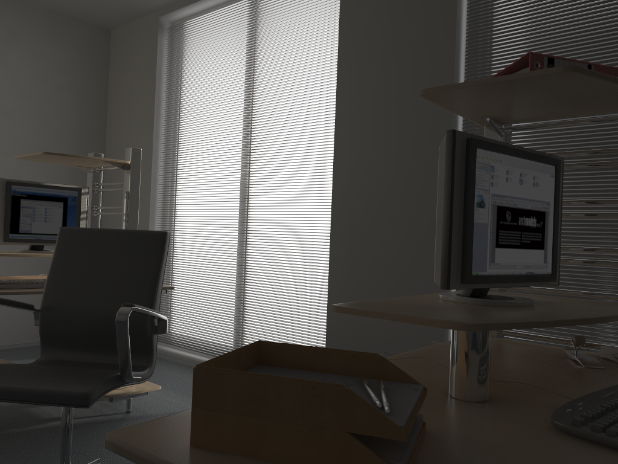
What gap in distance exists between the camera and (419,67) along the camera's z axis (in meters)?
3.02

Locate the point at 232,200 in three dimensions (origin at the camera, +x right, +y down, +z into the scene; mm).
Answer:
(-608, -252, 4261)

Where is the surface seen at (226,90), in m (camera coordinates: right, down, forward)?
(-0.67, -1.15, 4.36)

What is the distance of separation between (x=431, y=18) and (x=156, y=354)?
7.49 feet

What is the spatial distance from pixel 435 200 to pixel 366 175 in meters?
0.49

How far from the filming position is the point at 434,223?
2.92 m

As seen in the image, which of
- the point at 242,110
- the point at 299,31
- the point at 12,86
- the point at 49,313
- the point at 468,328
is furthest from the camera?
the point at 12,86

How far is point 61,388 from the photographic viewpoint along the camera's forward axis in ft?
5.53

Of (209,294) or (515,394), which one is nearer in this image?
(515,394)

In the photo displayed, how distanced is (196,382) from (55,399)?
1.14m

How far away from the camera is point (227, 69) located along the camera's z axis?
4209 millimetres

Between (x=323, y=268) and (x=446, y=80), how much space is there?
1453 millimetres

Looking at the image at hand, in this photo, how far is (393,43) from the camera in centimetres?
314

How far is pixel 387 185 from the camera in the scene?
3125mm

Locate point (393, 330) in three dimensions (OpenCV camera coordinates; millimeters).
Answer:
(485, 561, 3061)

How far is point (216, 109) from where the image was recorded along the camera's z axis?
4.28m

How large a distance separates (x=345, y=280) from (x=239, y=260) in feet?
3.76

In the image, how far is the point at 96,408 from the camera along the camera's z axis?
10.2 feet

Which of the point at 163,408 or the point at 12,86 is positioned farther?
the point at 12,86

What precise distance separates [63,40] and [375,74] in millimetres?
3200

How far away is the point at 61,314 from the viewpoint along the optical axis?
2.18 meters

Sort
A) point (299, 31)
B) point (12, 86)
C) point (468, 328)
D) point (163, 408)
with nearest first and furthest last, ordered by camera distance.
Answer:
point (468, 328) < point (163, 408) < point (299, 31) < point (12, 86)

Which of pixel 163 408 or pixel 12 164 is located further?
pixel 12 164
